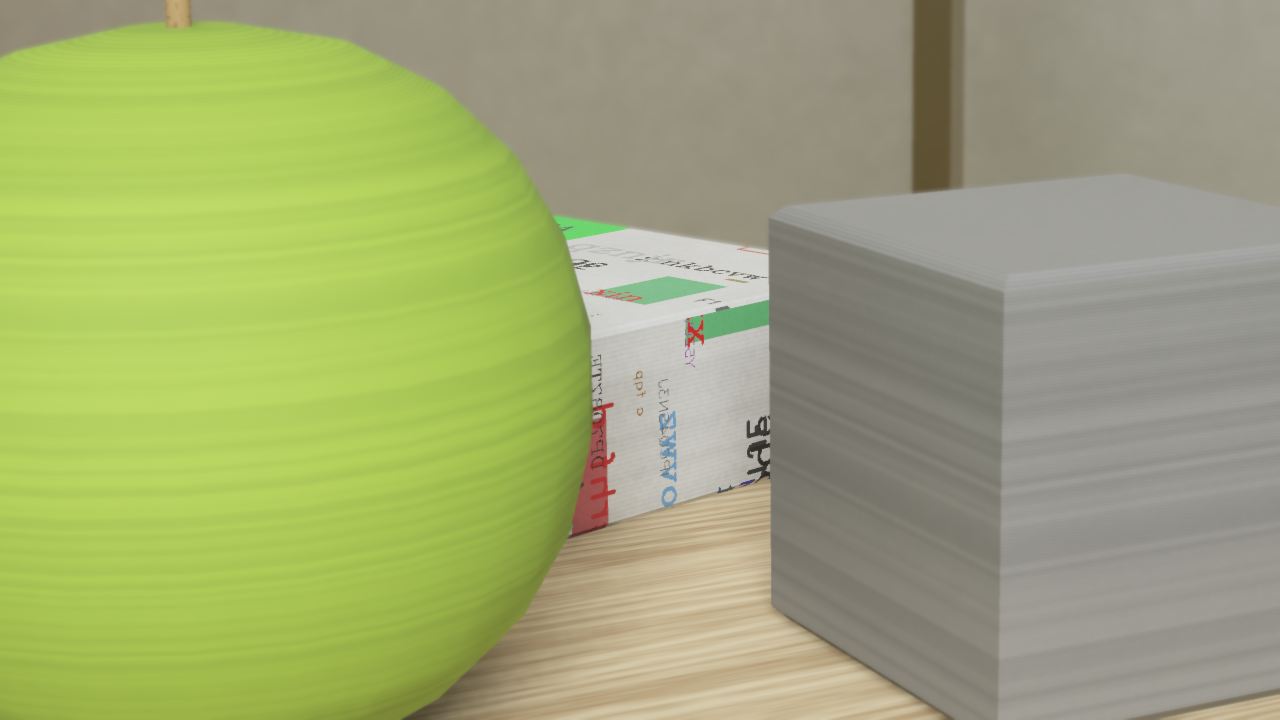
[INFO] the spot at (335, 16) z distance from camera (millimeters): 4300
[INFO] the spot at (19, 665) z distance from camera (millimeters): 222
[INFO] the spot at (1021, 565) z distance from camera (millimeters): 245
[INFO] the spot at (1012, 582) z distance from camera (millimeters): 245
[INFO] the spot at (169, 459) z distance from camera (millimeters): 212
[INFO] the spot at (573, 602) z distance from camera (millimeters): 299
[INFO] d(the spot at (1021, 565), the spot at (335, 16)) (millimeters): 4140
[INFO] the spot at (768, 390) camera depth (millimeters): 346
